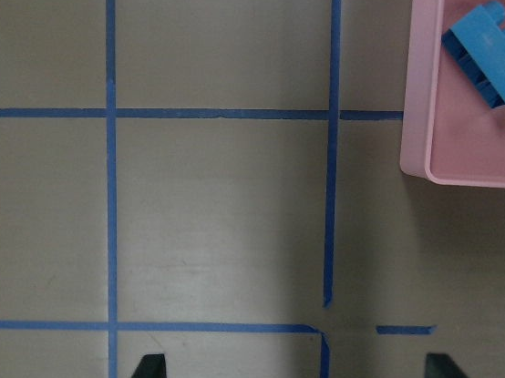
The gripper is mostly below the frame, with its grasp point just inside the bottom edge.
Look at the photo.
Which way is the blue block at x=483, y=47 from the gripper, left or right?

right

Quick check: fingertips to the blue block at x=483, y=47, along the approach axis, how far in cm? Number only.

27.6

Using the camera on my hand, how far up or down is the blue block at x=483, y=47 from where I point in cm? Number only. Positive means up.

+18.5

